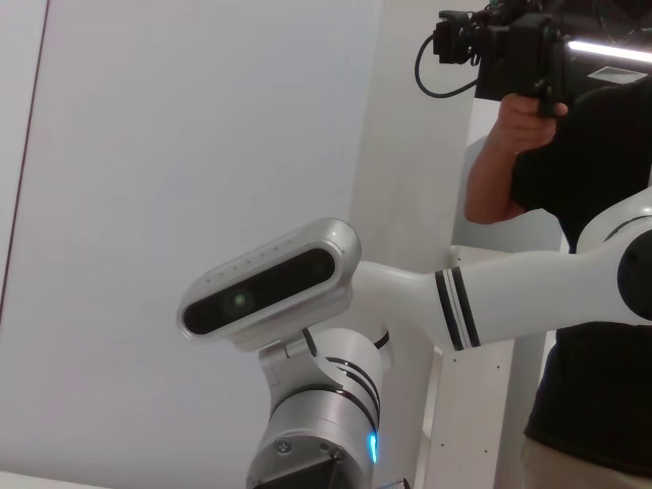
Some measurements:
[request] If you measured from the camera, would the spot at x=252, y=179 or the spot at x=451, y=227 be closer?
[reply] the spot at x=252, y=179
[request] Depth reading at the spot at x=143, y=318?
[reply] 0.741 meters
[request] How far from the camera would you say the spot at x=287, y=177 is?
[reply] 0.762 meters
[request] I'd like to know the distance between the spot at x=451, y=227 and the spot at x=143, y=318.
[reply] 1.196 meters
